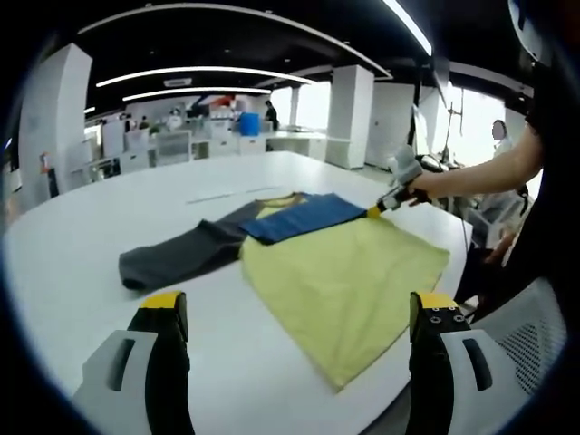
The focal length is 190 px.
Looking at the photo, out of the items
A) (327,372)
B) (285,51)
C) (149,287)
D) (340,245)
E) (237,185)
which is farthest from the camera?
(285,51)

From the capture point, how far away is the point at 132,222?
0.342 metres

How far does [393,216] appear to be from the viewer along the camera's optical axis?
490 mm

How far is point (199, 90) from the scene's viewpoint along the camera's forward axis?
4.867m

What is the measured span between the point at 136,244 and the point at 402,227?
60.8 cm

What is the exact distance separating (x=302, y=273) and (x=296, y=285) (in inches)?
1.06

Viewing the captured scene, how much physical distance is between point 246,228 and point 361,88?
184.80 inches

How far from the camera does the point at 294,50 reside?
3134 mm

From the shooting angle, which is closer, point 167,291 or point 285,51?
point 167,291

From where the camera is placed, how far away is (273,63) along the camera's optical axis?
3.978m

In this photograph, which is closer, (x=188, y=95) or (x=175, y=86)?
(x=175, y=86)

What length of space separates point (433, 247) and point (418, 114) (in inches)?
29.21

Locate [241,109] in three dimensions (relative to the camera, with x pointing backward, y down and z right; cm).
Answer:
(-571.1, -354.4, -193.6)

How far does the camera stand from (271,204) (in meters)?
0.482

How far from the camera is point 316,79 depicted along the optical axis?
486.8cm

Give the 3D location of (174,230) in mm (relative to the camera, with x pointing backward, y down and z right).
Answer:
(-342, 37, -259)

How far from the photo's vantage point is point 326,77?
4609 mm
